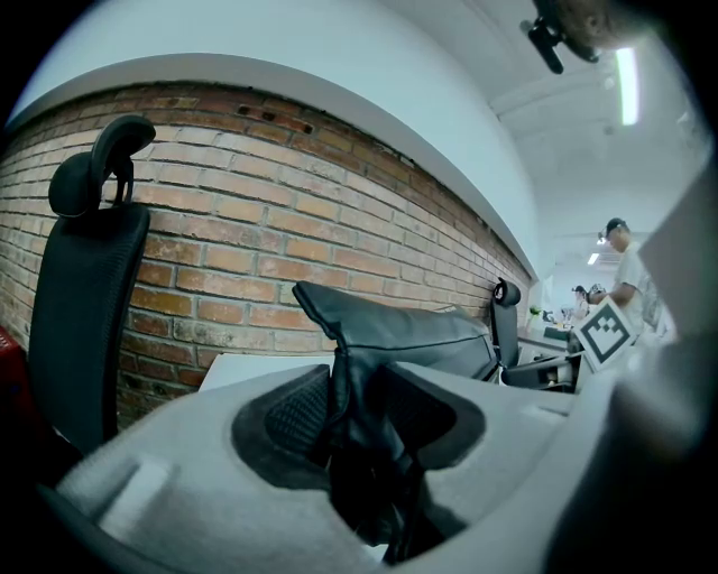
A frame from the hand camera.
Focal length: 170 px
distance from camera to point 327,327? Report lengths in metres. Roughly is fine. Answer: roughly 0.10 metres
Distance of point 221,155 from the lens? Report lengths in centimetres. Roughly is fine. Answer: roughly 27 centimetres
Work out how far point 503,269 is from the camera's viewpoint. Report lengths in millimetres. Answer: roughly 1079 millimetres
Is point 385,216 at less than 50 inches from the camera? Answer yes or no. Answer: yes
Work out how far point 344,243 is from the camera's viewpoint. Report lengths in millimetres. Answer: roughly 447 millimetres
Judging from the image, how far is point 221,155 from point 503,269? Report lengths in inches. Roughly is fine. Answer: roughly 66 inches
